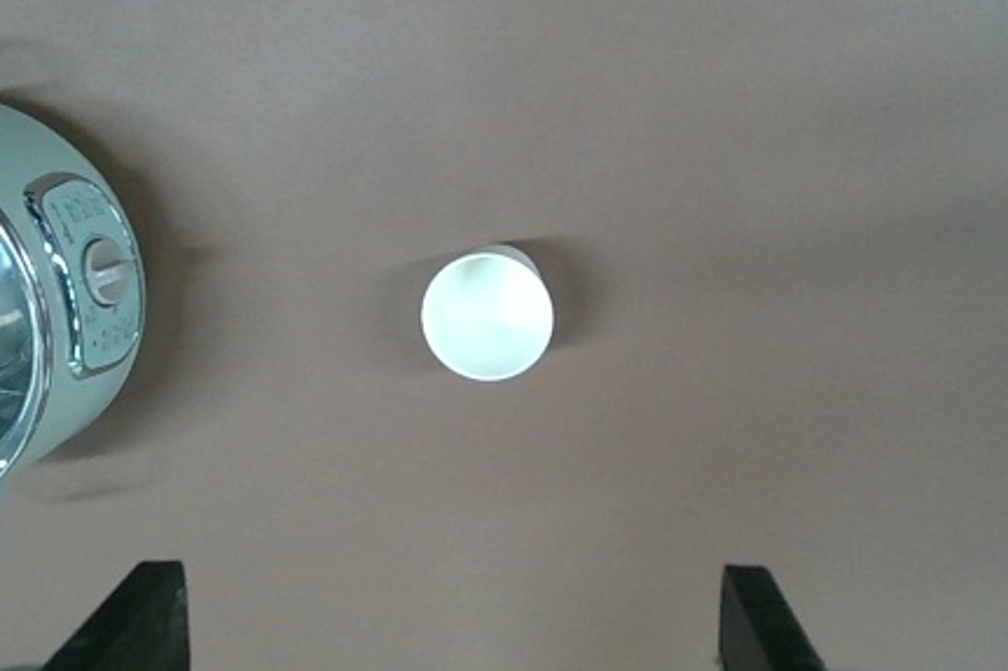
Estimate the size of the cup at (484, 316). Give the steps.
Actual size ≈ 7.8 cm
Edge pixels: (424, 337), (548, 296)
Size in pixels = sqrt((548 - 424)^2 + (337 - 296)^2) = 131 px
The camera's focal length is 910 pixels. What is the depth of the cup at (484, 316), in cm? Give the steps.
Depth = focal length * actual size / size in pixels = 910 * 7.8 / 131 = 54.2 cm
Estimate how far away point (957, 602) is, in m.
0.641
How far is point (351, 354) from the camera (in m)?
0.630
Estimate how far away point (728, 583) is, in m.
0.143
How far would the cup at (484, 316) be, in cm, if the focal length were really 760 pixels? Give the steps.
Depth = focal length * actual size / size in pixels = 760 * 7.8 / 131 = 45.3 cm
